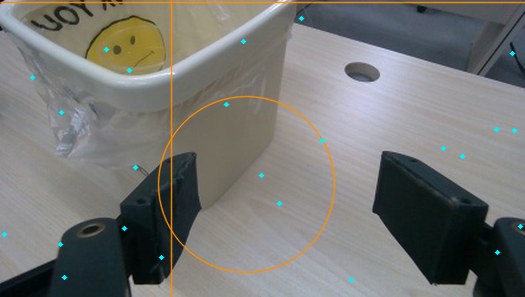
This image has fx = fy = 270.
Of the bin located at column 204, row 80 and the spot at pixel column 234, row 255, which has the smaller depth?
the bin located at column 204, row 80
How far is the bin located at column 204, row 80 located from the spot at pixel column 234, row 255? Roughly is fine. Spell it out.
one hundred forty-four millimetres
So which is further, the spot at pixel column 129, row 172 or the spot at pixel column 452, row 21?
the spot at pixel column 452, row 21
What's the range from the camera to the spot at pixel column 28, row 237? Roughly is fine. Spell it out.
two hundred twenty-four millimetres
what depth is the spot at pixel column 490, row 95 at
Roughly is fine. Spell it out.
three hundred fifty-six millimetres
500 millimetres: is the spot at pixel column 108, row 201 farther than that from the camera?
no
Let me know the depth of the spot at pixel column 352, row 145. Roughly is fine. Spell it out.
two hundred ninety-five millimetres
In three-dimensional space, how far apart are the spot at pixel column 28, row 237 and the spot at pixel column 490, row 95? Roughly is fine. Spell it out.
five hundred thirty-seven millimetres
